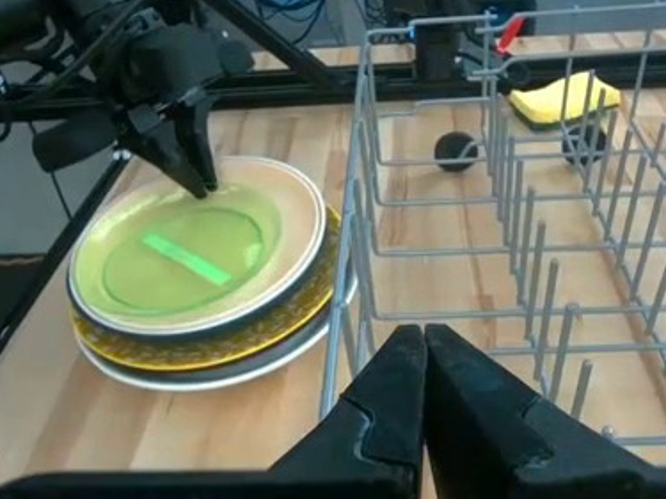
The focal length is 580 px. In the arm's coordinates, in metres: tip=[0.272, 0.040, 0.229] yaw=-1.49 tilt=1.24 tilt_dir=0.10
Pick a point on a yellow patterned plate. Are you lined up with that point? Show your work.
Yellow patterned plate: at (176, 354)
Going straight down, the gripper lands: below the picture
Error right in the picture ≈ -0.161 m
Error up in the picture ≈ 0.176 m
Picture right, in the arm's axes = (cos(yaw), sin(yaw)) = (cos(-1.49), sin(-1.49)) = (0.081, -0.997)
Picture up, in the arm's axes = (-sin(yaw), cos(yaw)) = (0.997, 0.081)
Move = error right × picture right + error up × picture up = -0.161 × (0.081, -0.997) + 0.176 × (0.997, 0.081) = (0.162, 0.175) m
Target = tip + move = (0.272, 0.040) + (0.162, 0.175) = (0.434, 0.215) m
Length of the move = √(0.162² + 0.175²) = 0.238 m
Lined up (within 0.02 m)? 0.238 ≥ 0.02, so no
